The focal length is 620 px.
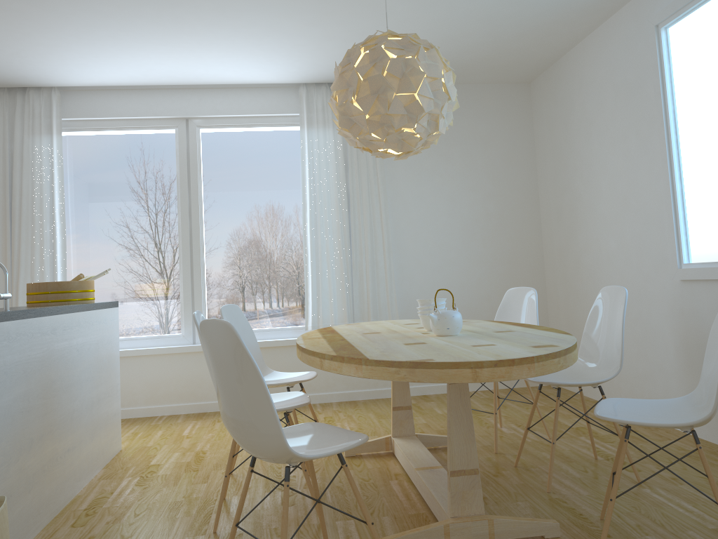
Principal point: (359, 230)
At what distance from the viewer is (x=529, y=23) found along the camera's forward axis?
4.29 m

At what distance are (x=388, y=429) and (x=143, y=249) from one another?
2.56m

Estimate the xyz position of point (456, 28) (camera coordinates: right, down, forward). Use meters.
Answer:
(0.67, -1.40, 4.31)

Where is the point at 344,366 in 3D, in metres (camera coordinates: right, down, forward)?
(-0.05, 0.49, 2.22)

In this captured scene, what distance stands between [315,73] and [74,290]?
2.53 metres

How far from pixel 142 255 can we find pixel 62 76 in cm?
154

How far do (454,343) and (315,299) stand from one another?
2.81 metres

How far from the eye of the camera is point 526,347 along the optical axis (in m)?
2.19

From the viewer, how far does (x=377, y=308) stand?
522 cm

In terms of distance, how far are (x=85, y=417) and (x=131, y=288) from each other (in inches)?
77.4

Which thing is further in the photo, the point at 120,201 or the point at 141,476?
the point at 120,201

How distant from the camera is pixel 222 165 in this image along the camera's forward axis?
535 centimetres

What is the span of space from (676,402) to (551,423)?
5.95ft

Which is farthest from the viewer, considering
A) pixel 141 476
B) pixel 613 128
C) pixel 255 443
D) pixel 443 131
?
pixel 613 128

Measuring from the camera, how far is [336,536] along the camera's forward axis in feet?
7.99

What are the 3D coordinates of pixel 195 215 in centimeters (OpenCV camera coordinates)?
(-138, -13, 525)

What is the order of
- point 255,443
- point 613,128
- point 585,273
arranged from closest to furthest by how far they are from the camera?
point 255,443 < point 613,128 < point 585,273

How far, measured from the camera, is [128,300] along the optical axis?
5.15 meters

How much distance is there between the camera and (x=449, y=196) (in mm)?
5469

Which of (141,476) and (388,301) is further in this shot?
(388,301)

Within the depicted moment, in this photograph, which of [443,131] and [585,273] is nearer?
[443,131]

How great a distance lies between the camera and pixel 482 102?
558cm

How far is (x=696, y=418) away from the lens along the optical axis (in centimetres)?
213
